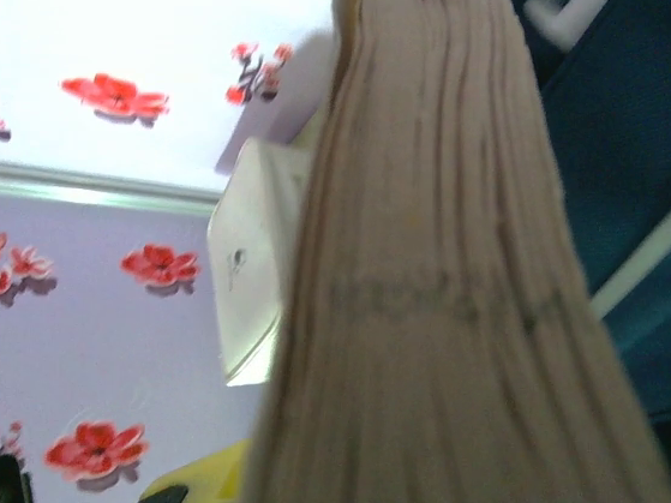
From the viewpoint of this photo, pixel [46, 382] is 62.5 centimetres away.
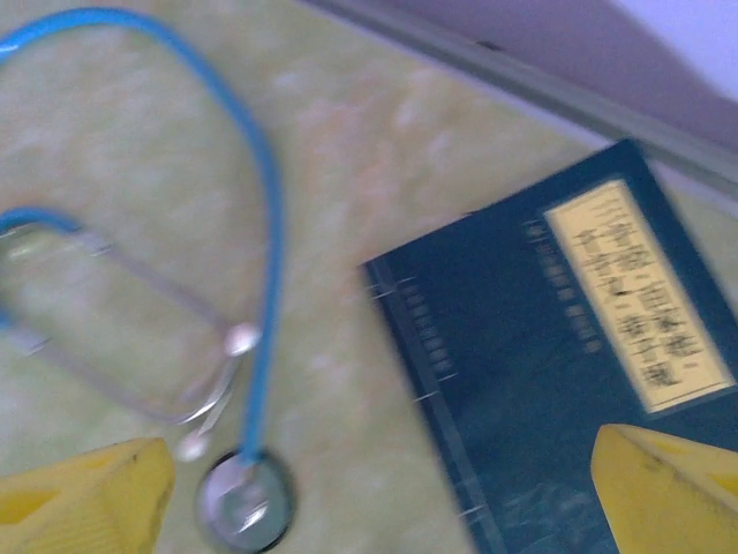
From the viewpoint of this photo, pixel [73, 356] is 23.4 centimetres away.
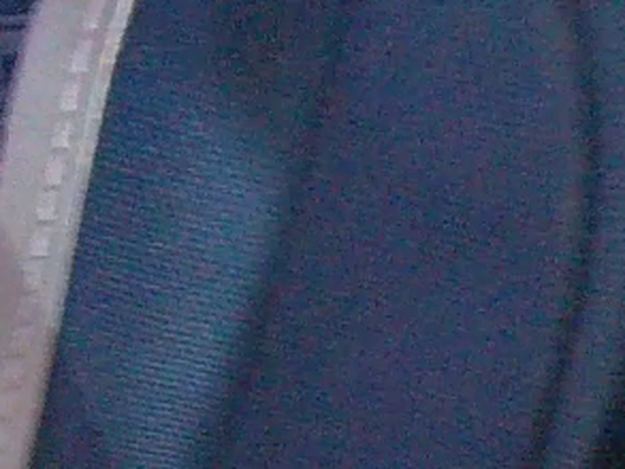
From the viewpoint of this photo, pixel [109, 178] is 8.2 centimetres away.
